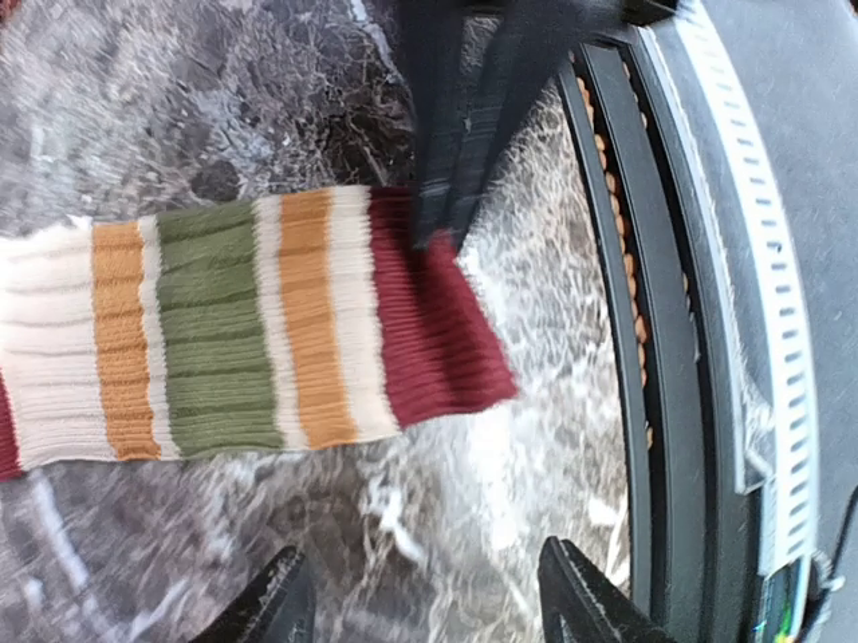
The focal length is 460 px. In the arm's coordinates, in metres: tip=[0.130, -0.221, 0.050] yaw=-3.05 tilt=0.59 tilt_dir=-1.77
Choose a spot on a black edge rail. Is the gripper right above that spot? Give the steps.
Black edge rail: at (638, 445)
Where the gripper would land: (403, 520)
Gap right in the image ≈ 0.086 m
Gap up in the image ≈ 0.016 m
Image right, in the arm's axes = (cos(yaw), sin(yaw)) = (cos(-3.05), sin(-3.05)) = (-0.996, -0.091)
Image up, in the arm's axes = (-sin(yaw), cos(yaw)) = (0.091, -0.996)
Move = gap right × image right + gap up × image up = 0.086 × (-0.996, -0.091) + 0.016 × (0.091, -0.996) = (-0.084, -0.024) m
Target = tip + move = (0.130, -0.221) + (-0.084, -0.024) = (0.046, -0.245) m
Length of the move = √((-0.084)² + (-0.024)²) = 0.087 m
Lined up (within 0.02 m)? 0.087 ≥ 0.02, so no
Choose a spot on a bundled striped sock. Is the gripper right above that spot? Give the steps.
Bundled striped sock: at (272, 322)
Where the gripper would land: (403, 520)
Gap right in the image ≈ -0.038 m
Gap up in the image ≈ 0.060 m
Image right, in the arm's axes = (cos(yaw), sin(yaw)) = (cos(-3.05), sin(-3.05)) = (-0.996, -0.091)
Image up, in the arm's axes = (-sin(yaw), cos(yaw)) = (0.091, -0.996)
Move = gap right × image right + gap up × image up = -0.038 × (-0.996, -0.091) + 0.060 × (0.091, -0.996) = (0.043, -0.056) m
Target = tip + move = (0.130, -0.221) + (0.043, -0.056) = (0.173, -0.277) m
Length of the move = √(0.043² + (-0.056)²) = 0.071 m
Lined up (within 0.02 m)? 0.071 ≥ 0.02, so no
